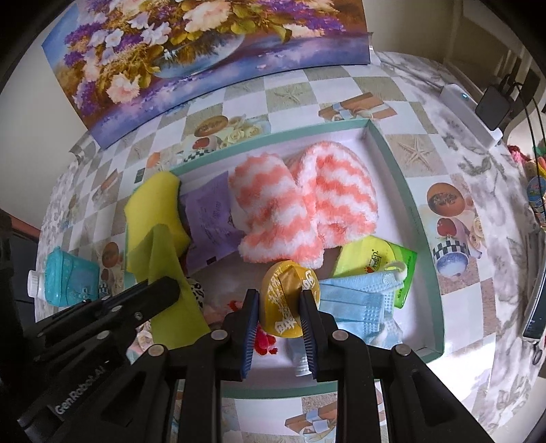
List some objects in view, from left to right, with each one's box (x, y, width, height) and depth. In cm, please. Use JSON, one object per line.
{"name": "yellow sponge", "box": [125, 171, 65, 86], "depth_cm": 17.5}
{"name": "green cloth", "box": [127, 224, 83, 125], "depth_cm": 11.6}
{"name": "shallow white box", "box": [171, 119, 273, 279], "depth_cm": 14.1}
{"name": "purple packet", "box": [182, 171, 63, 104], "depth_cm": 16.4}
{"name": "pink striped fuzzy cloth", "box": [229, 141, 149, 128], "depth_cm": 14.3}
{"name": "blue face mask", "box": [319, 262, 88, 87], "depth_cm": 12.8}
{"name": "green packet", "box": [332, 236, 85, 72], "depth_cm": 14.5}

